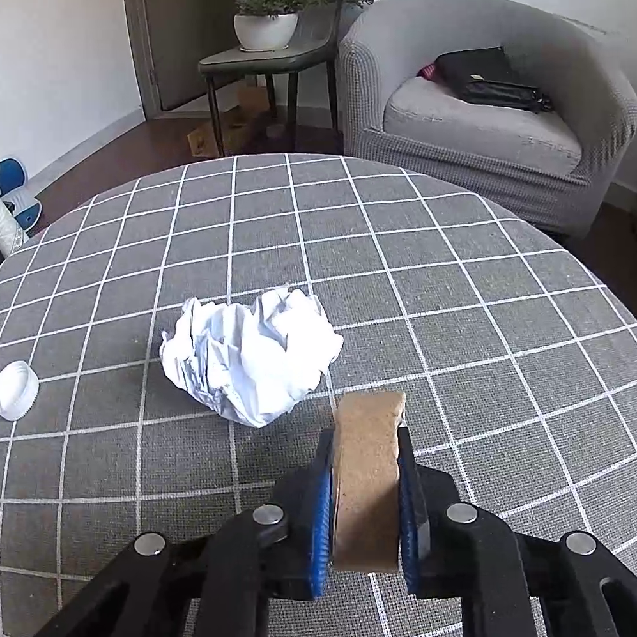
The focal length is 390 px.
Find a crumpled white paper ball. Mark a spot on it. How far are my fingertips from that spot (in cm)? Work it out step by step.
Where the fingertips would meet: pixel (366, 445), depth ≈ 12.9 cm
Crumpled white paper ball: pixel (250, 360), depth ≈ 12.3 cm
Forward = object depth − fingertip depth = 12.3 − 12.9 = -0.6 cm
Right of the fingertips ≈ -3.7 cm
Down from the fingertips ≈ -2.9 cm
Straight-line distance = √(forward² + right² + down²) = √((-0.6)² + (-3.7)² + (-2.9)²) = 4.7 cm
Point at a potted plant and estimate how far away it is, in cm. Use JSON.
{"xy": [269, 22], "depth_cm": 95.0}
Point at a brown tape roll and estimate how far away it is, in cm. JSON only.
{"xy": [368, 469], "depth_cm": 9.7}
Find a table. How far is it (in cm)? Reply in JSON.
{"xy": [493, 303], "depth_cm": 19.1}
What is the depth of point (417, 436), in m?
0.145
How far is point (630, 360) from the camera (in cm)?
16.9
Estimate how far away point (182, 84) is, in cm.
191.7
